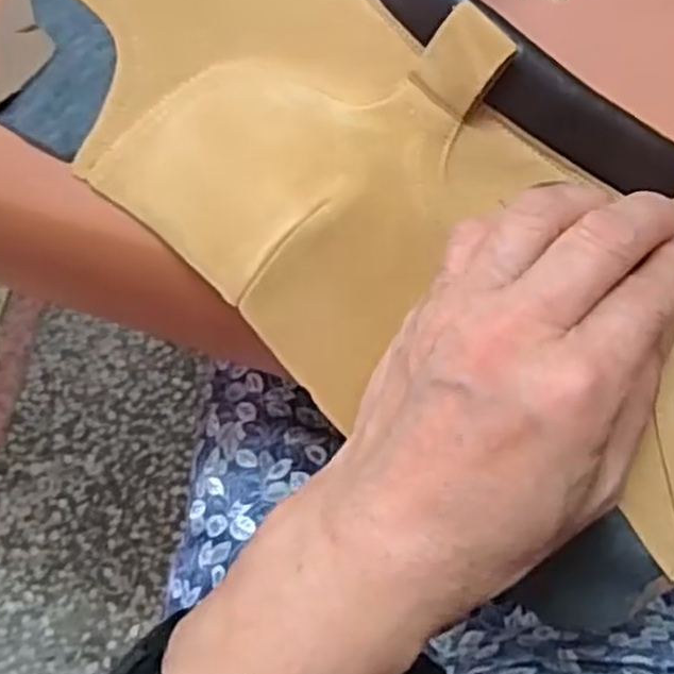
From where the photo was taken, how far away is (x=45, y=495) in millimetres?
1141

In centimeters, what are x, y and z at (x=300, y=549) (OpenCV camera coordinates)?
(-0.8, 5.4, 22.2)

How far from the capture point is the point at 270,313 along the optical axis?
0.25 m

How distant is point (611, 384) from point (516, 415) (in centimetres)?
2.5

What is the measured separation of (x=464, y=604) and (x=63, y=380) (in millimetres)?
1010

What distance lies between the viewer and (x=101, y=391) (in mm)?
1126

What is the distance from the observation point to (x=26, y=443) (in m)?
1.15

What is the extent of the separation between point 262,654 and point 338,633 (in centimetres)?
2.0

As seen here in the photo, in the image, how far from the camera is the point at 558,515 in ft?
0.65

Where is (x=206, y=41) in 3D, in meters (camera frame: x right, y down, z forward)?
(-0.044, -0.103, 0.274)

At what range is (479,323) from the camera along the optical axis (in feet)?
0.66

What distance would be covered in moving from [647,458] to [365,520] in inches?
3.64

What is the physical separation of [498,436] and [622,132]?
0.11m

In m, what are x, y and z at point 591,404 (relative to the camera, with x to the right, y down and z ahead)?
(0.062, 0.016, 0.187)

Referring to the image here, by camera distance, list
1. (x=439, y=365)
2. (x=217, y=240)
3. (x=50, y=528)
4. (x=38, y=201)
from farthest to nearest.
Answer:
(x=50, y=528), (x=38, y=201), (x=217, y=240), (x=439, y=365)

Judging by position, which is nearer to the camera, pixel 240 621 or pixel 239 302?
pixel 240 621

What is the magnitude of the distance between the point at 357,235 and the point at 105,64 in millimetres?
119

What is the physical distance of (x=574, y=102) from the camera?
233 millimetres

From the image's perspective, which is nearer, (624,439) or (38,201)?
(624,439)

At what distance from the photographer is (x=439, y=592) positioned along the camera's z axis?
0.683ft

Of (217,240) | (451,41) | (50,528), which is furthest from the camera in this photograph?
(50,528)

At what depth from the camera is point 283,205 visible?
0.790 feet

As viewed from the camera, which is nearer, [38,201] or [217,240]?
[217,240]
